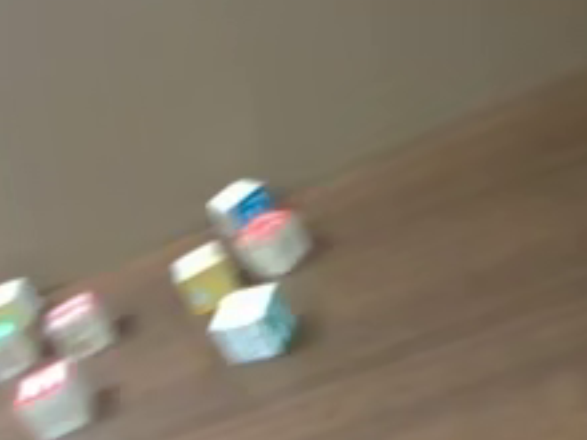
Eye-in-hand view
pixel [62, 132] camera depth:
25 inches
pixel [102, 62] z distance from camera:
24 inches
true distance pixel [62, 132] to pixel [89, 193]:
2 inches
